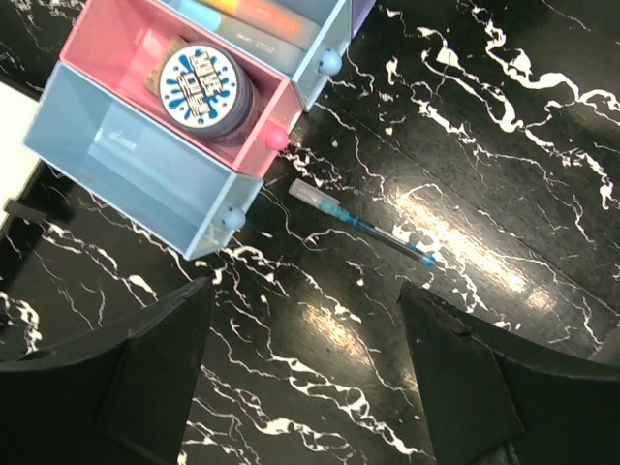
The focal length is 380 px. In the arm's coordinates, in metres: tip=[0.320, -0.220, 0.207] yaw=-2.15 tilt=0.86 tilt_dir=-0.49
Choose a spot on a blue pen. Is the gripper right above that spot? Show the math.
Blue pen: at (300, 189)
Going straight down, the gripper lands at: (330, 254)
Offset right in the picture ~ -0.027 m
Offset up in the picture ~ 0.058 m
Picture right, in the arm's axes = (cos(yaw), sin(yaw)) = (cos(-2.15), sin(-2.15)) = (-0.547, -0.837)
Picture up, in the arm's axes = (-sin(yaw), cos(yaw)) = (0.837, -0.547)
Move = offset right * picture right + offset up * picture up = -0.027 * (-0.547, -0.837) + 0.058 * (0.837, -0.547) = (0.063, -0.009) m
Goal = tip + move = (0.320, -0.220) + (0.063, -0.009) = (0.383, -0.229) m
Distance to move = sqrt(0.063**2 + (-0.009)**2) = 0.064 m
Lined up (within 0.02 m)? 0.064 >= 0.02, so no
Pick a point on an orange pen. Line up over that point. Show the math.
Orange pen: at (265, 15)
Going straight down, the gripper lands at: (330, 254)
Offset right in the picture ~ -0.057 m
Offset up in the picture ~ 0.206 m
Picture right, in the arm's axes = (cos(yaw), sin(yaw)) = (cos(-2.15), sin(-2.15)) = (-0.547, -0.837)
Picture up, in the arm's axes = (-sin(yaw), cos(yaw)) = (0.837, -0.547)
Move = offset right * picture right + offset up * picture up = -0.057 * (-0.547, -0.837) + 0.206 * (0.837, -0.547) = (0.204, -0.065) m
Goal = tip + move = (0.320, -0.220) + (0.204, -0.065) = (0.524, -0.285) m
Distance to move = sqrt(0.204**2 + (-0.065)**2) = 0.214 m
Lined up already (within 0.02 m)? 0.214 >= 0.02, so no
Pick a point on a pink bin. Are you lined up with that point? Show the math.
Pink bin: at (117, 43)
Going straight down, the gripper lands at: (330, 254)
Offset right in the picture ~ -0.186 m
Offset up in the picture ~ 0.183 m
Picture right, in the arm's axes = (cos(yaw), sin(yaw)) = (cos(-2.15), sin(-2.15)) = (-0.547, -0.837)
Picture up, in the arm's axes = (-sin(yaw), cos(yaw)) = (0.837, -0.547)
Move = offset right * picture right + offset up * picture up = -0.186 * (-0.547, -0.837) + 0.183 * (0.837, -0.547) = (0.255, 0.056) m
Goal = tip + move = (0.320, -0.220) + (0.255, 0.056) = (0.575, -0.164) m
Distance to move = sqrt(0.255**2 + 0.056**2) = 0.261 m
Lined up (within 0.02 m)? 0.261 >= 0.02, so no
